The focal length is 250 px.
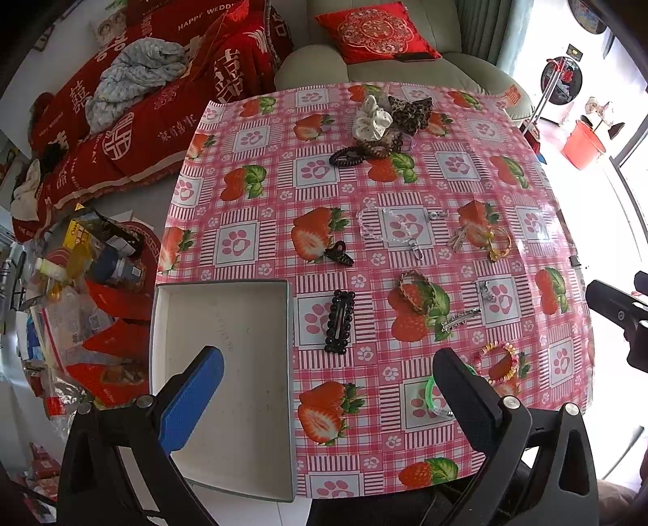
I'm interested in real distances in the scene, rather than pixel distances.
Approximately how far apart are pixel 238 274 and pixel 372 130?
324 millimetres

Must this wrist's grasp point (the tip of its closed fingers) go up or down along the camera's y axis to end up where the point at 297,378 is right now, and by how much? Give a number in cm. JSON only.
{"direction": "down", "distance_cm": 9.3}

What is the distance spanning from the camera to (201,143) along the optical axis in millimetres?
431

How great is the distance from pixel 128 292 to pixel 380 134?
0.673 meters

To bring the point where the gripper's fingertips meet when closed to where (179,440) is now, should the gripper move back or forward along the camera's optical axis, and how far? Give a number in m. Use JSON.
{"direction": "back", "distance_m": 0.067}

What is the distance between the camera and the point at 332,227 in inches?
13.70

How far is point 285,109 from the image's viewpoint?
45.3 cm

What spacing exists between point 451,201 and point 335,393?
0.327m

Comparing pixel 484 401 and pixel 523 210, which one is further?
pixel 523 210

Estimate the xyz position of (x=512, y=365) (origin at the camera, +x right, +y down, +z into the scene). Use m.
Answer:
(0.255, 0.123, 0.257)

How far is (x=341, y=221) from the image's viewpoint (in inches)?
13.76

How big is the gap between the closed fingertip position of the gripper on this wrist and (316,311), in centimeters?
18.4

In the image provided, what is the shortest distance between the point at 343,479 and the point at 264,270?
1.001 feet

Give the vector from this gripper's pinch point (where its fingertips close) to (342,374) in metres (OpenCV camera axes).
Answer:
(0.020, 0.084, 0.157)

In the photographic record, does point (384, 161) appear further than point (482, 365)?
Yes

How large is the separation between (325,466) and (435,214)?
37.8cm

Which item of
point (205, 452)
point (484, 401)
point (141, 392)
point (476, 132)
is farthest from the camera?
point (141, 392)

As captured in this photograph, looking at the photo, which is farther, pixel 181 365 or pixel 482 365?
pixel 181 365

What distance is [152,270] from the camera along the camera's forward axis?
0.585m

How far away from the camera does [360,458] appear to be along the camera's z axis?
25.1cm

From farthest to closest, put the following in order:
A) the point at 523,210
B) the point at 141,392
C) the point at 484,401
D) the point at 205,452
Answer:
the point at 141,392 > the point at 523,210 > the point at 205,452 > the point at 484,401

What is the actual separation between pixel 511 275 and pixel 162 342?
1.735 feet

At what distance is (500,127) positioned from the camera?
1.292ft

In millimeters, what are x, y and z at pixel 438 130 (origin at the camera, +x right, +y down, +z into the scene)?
(223, -290, 397)

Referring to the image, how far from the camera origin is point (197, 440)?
262mm

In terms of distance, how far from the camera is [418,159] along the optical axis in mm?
376

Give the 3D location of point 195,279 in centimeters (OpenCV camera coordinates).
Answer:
(-20.2, 0.6, 34.6)
